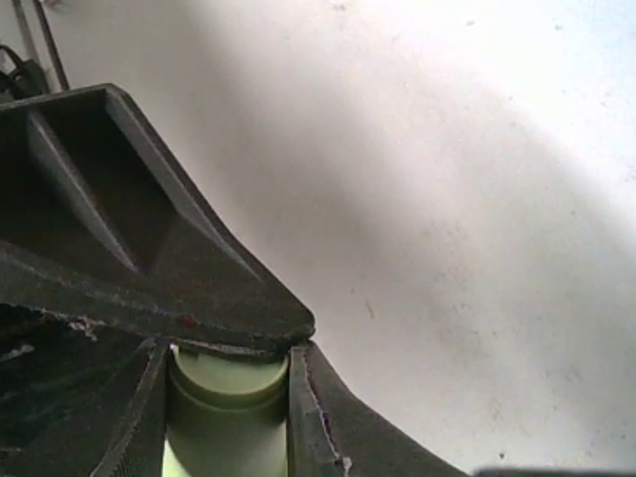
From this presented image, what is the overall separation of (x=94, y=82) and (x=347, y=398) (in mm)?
446

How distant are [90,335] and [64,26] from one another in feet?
1.392

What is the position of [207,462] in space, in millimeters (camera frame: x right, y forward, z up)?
(-23, 136, -46)

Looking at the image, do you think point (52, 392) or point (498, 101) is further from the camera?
point (498, 101)

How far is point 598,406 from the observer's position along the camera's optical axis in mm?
291

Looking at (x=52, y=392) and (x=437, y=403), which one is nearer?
(x=52, y=392)

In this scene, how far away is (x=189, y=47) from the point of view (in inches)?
18.46

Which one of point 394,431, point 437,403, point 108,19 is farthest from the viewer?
point 108,19

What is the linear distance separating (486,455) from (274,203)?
0.175 m

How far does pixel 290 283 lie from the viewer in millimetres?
365

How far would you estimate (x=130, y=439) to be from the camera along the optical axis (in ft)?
0.286

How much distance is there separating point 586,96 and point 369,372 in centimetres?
16.9

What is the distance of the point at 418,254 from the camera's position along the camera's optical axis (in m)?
0.347

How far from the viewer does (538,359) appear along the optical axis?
1.005ft

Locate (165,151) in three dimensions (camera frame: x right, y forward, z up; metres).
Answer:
(-0.035, 0.156, 0.020)

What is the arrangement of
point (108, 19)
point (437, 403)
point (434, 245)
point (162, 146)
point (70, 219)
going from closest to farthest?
point (70, 219) < point (162, 146) < point (437, 403) < point (434, 245) < point (108, 19)

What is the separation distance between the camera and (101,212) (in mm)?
129

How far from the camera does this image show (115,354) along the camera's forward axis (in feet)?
0.637

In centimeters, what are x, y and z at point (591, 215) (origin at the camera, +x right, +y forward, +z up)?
(12.2, 32.5, 1.0)

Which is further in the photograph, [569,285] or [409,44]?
[409,44]

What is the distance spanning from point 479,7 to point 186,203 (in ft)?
0.971

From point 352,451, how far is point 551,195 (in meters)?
0.275

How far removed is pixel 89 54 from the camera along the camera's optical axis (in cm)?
50.9
